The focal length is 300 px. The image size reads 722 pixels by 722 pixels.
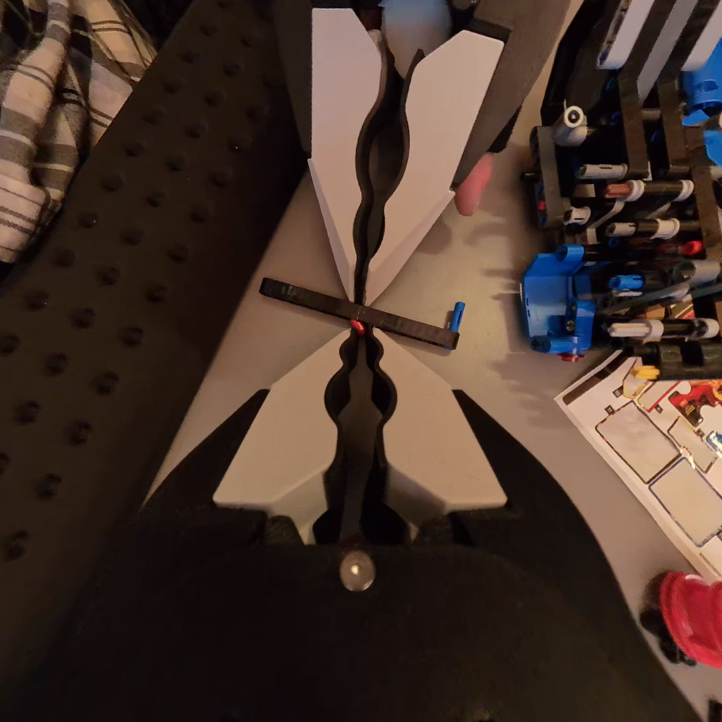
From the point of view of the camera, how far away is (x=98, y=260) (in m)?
0.138

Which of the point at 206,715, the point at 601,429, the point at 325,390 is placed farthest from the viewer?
the point at 601,429

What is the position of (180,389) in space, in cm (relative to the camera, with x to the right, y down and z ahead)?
(-8.2, 1.3, 13.8)

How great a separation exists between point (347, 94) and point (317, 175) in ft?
0.090

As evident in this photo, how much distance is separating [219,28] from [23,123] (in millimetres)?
115

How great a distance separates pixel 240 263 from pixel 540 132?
16.6cm

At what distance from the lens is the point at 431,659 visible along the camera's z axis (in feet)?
0.133

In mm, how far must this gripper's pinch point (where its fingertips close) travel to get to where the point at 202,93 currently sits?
151

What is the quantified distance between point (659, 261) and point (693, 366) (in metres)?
0.051

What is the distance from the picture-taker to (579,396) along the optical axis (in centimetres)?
15.0

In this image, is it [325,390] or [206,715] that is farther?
[325,390]

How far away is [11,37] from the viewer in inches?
4.97

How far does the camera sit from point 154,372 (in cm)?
13.1

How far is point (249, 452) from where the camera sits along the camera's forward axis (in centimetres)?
7.4

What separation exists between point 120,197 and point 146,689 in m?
0.183

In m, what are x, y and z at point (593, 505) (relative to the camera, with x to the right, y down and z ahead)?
(0.107, 0.067, 0.140)

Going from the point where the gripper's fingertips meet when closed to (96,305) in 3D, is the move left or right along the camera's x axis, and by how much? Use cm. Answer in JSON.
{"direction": "left", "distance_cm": 11.7}

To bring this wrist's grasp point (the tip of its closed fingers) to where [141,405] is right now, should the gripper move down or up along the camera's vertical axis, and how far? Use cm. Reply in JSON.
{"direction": "down", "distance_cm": 3.4}

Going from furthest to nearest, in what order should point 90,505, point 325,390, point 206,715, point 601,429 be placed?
point 601,429, point 90,505, point 325,390, point 206,715

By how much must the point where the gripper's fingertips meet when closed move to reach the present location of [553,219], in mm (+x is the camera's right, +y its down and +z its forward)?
(95, -55, -3)

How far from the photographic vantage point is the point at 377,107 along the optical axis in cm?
10.7

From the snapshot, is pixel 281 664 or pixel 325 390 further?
pixel 325 390

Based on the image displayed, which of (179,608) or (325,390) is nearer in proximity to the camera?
(179,608)

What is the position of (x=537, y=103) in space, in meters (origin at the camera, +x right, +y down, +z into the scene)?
(0.110, -0.160, 0.189)

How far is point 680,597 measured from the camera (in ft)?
0.399

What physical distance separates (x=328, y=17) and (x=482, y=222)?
112mm

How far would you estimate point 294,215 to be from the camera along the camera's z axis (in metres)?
0.169
